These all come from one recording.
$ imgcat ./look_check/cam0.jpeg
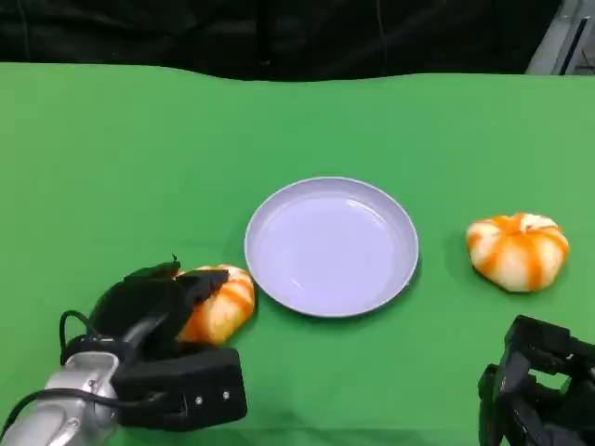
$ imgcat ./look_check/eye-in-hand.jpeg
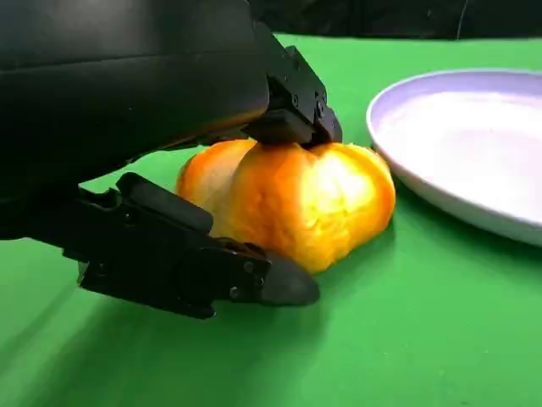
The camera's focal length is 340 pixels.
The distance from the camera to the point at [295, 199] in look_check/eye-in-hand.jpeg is 11.7 centimetres.
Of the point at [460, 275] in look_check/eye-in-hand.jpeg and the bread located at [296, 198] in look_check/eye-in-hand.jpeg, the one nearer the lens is the bread located at [296, 198] in look_check/eye-in-hand.jpeg.
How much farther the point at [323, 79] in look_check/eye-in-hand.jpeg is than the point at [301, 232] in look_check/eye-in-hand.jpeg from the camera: 23.1 centimetres.
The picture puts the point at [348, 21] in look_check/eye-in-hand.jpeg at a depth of 83.0 centimetres.
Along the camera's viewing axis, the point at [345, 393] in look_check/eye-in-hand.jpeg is 10.4 centimetres out.
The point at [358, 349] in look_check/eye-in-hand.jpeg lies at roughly 11.5 centimetres from the camera.
